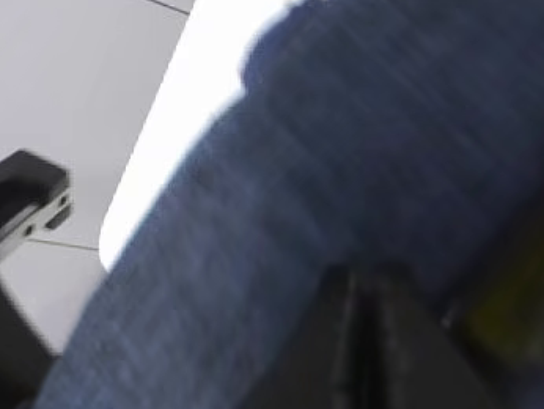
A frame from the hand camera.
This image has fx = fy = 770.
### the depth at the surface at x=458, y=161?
11.9 centimeters

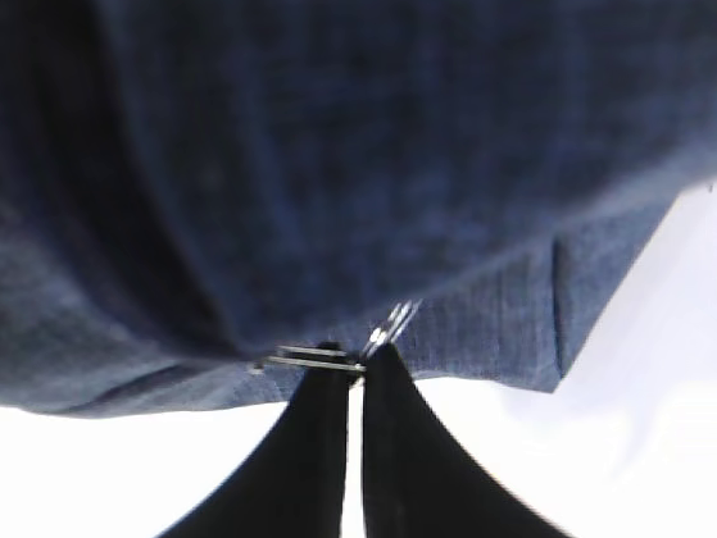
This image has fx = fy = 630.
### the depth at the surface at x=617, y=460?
16.7 centimeters

